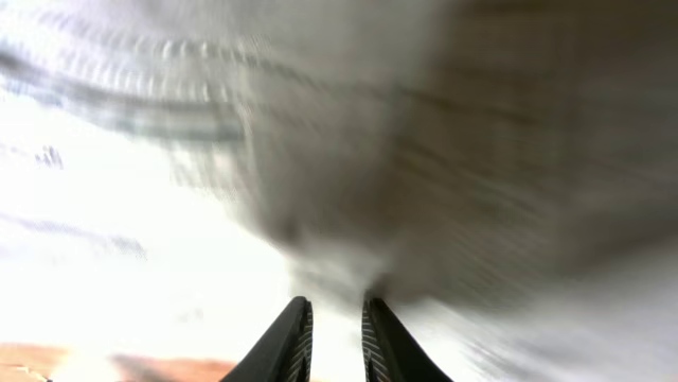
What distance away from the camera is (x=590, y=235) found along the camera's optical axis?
0.305ft

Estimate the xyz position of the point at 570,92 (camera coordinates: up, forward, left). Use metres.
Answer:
(0.021, 0.073, -0.050)

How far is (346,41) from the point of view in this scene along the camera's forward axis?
3.14 inches

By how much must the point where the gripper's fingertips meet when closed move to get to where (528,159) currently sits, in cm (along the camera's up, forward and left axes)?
(4.2, -1.0, -4.8)

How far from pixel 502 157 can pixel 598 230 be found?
0.115 ft

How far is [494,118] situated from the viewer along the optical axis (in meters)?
0.081

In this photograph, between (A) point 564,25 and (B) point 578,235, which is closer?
(A) point 564,25

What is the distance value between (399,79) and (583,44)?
0.120ft

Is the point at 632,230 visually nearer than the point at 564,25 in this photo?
No

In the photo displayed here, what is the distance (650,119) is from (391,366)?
74 millimetres

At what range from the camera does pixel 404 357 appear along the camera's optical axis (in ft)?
0.200

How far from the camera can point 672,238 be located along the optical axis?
8.8cm

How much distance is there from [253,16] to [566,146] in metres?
0.081

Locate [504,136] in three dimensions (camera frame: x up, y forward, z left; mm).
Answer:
(13, 83, -41)

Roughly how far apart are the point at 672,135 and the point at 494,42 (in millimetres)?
43

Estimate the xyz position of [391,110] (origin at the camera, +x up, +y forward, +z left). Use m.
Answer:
(0.020, 0.087, -0.014)

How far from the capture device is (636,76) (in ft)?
0.223

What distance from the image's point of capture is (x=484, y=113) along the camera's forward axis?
0.081 m

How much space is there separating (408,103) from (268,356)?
0.208ft

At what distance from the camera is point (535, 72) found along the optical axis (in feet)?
0.239

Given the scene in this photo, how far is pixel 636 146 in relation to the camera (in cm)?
7.6

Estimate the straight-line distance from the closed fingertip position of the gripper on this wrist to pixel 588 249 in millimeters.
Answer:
73
